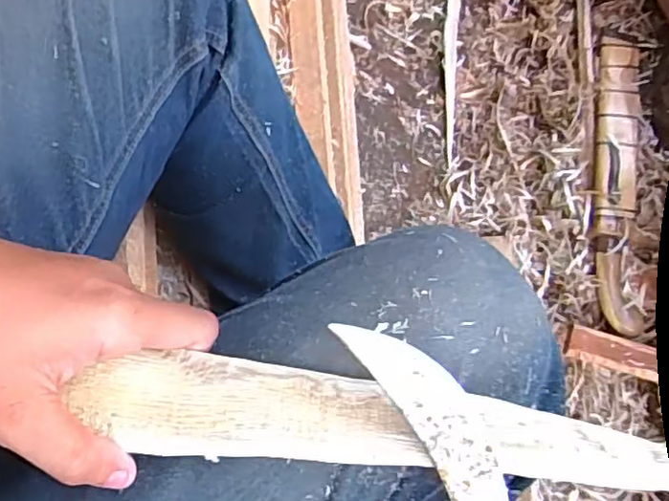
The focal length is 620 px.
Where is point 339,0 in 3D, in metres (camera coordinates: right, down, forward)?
(0.006, -0.332, 0.830)

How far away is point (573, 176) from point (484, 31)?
28.5cm

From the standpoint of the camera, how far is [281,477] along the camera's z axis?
252 millimetres

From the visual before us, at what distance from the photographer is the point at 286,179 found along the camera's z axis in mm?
508

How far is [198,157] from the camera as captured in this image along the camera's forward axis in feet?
1.491

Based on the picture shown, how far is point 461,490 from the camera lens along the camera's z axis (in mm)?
243

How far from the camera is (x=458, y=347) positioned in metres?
0.265

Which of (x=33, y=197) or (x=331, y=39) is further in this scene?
(x=331, y=39)

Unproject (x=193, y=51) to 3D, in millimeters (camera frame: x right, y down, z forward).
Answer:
(-89, -127, 397)

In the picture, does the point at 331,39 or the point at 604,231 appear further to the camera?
the point at 604,231

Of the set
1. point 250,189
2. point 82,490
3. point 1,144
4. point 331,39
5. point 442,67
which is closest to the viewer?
point 82,490

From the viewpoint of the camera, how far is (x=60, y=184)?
1.169 ft

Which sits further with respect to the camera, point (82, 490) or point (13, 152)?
point (13, 152)

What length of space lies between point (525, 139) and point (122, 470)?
0.866 m

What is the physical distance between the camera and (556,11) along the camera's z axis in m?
0.991

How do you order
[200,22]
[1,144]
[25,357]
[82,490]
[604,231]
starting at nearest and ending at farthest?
[25,357] < [82,490] < [1,144] < [200,22] < [604,231]

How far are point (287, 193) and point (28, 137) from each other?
0.213 meters

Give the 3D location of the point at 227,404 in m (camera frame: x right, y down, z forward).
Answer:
(-0.042, 0.061, 0.247)

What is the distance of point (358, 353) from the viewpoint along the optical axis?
0.229 metres

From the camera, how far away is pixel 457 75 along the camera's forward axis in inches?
39.06

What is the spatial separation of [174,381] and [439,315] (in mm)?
113

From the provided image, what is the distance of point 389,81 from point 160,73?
23.33 inches

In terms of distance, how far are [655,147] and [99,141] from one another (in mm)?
838
